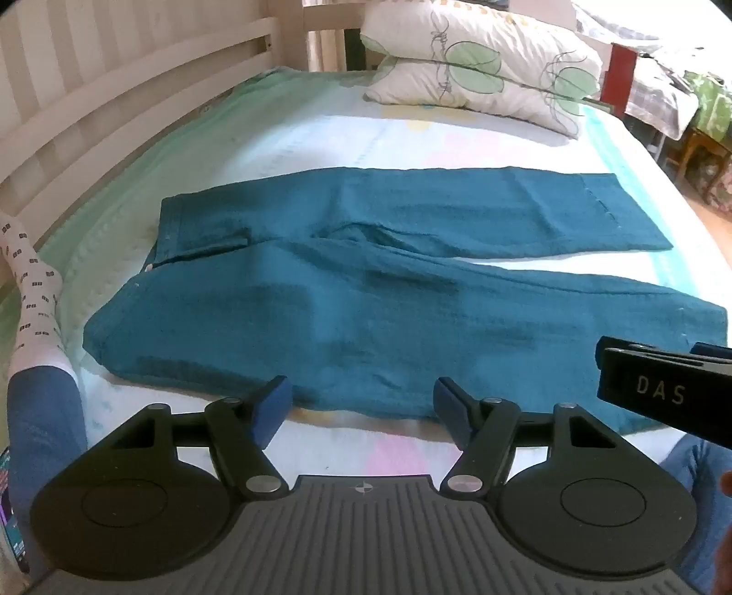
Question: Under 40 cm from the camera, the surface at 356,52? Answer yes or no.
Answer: no

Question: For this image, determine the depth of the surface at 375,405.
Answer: about 31 cm

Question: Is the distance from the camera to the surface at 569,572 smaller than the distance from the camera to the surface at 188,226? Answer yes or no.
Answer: yes

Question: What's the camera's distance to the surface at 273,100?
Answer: about 87 cm

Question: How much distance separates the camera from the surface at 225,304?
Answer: about 39 cm

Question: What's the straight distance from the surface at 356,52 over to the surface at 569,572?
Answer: about 145 cm

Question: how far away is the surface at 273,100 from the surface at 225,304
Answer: about 81 cm

